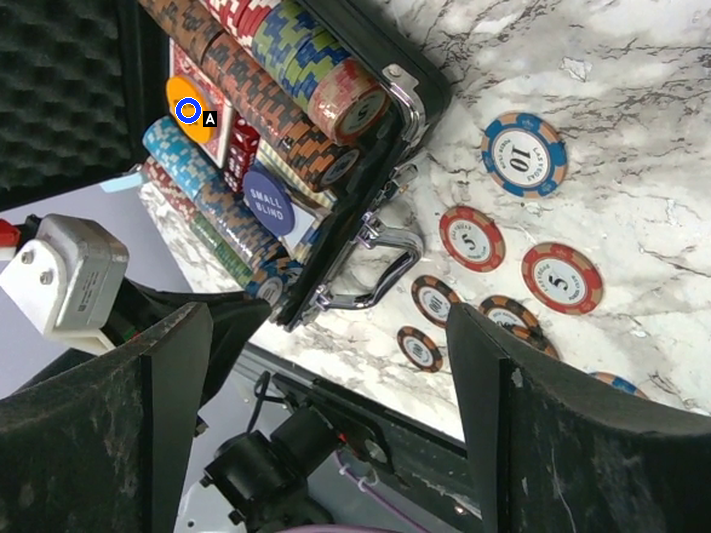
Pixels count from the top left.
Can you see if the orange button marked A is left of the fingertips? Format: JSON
{"result": true}

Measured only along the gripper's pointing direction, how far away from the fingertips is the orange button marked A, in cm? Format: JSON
{"result_cm": 22.4}

